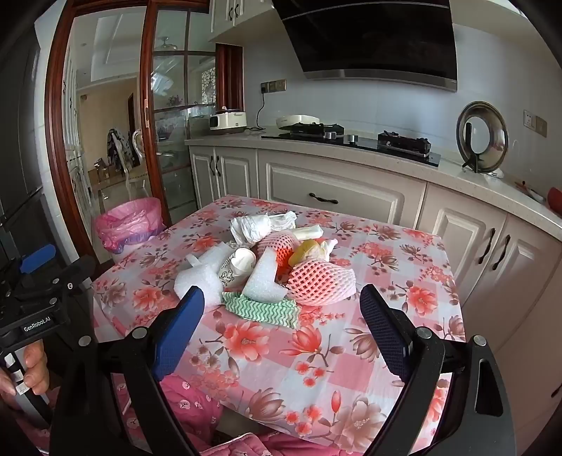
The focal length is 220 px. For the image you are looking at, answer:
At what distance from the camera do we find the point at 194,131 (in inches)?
61.23

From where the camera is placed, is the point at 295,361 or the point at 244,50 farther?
the point at 244,50

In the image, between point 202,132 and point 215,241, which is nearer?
point 215,241

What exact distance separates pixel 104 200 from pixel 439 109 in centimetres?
435.6

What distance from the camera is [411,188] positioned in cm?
57.3

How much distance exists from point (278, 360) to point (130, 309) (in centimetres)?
30.5

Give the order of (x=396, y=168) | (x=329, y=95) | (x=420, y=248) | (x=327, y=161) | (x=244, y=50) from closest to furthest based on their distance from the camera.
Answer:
(x=420, y=248)
(x=396, y=168)
(x=327, y=161)
(x=329, y=95)
(x=244, y=50)

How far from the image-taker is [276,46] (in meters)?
1.175

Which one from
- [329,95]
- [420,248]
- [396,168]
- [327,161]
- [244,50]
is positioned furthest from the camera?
[244,50]

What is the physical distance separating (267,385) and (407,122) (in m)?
1.253

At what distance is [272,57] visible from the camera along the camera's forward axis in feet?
4.086

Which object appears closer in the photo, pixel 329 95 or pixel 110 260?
pixel 329 95

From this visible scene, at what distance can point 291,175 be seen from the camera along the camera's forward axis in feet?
2.898

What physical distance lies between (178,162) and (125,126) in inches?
182.20

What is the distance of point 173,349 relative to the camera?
75mm

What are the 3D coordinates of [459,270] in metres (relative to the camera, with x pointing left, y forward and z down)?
(-0.585, 0.532, 0.128)

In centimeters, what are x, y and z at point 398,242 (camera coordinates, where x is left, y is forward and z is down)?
(-31.2, 52.9, 3.1)

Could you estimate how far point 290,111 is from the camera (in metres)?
1.377

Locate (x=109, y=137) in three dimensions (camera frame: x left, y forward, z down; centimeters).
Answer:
(220.4, 188.3, -119.4)

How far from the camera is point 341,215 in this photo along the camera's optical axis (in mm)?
670

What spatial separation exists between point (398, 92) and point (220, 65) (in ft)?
4.690

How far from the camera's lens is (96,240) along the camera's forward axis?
1644mm

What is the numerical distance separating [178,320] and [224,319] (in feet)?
0.919
